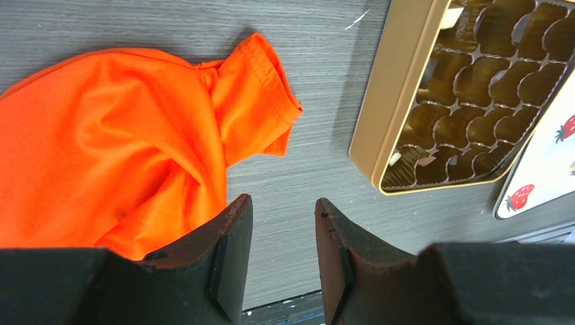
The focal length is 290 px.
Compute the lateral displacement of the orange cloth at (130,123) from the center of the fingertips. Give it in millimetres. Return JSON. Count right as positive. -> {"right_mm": -103}
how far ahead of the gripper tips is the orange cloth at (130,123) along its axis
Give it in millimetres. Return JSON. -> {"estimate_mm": 65}
